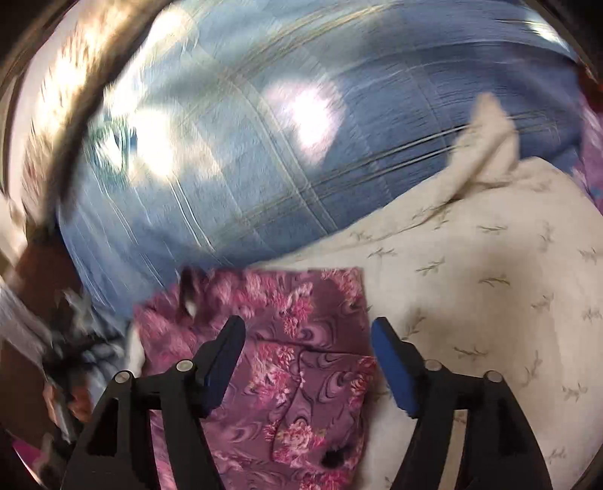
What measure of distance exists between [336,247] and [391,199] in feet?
0.248

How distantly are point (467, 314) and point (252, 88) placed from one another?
0.894 feet

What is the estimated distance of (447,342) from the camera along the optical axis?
0.134 meters

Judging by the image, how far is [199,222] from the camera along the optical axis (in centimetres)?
28.1

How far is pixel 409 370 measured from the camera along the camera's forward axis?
0.072m

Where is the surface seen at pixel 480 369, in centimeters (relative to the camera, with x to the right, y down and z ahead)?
(11.8, 7.6, 10.9)

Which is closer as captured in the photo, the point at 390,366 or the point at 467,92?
the point at 390,366

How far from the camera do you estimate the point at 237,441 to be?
0.151 metres

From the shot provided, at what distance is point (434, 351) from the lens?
0.137m

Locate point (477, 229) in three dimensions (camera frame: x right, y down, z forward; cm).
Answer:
(14.6, -2.4, 15.6)

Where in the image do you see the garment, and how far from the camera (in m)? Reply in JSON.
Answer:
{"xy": [286, 357], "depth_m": 0.181}

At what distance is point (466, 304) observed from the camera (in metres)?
0.139

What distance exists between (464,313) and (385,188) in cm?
13.6

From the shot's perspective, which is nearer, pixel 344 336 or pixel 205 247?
pixel 344 336

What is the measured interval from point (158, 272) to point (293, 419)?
340mm

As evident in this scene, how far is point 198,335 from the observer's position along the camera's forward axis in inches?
10.45

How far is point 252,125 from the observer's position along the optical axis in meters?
0.205

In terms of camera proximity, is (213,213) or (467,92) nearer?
(467,92)
